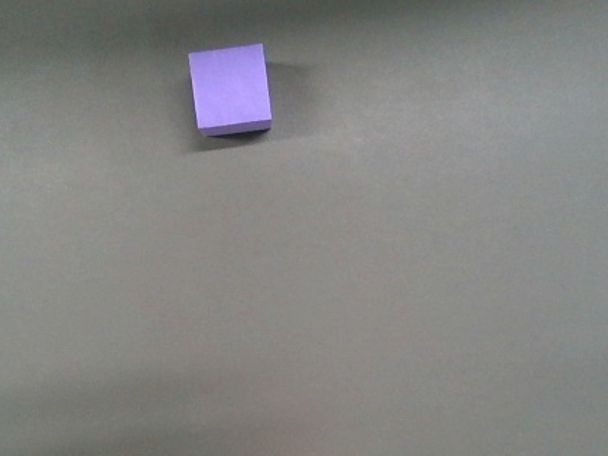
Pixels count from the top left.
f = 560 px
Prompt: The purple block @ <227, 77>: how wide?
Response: Around 6.2 cm

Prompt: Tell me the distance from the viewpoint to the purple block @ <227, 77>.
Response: Around 45.6 cm

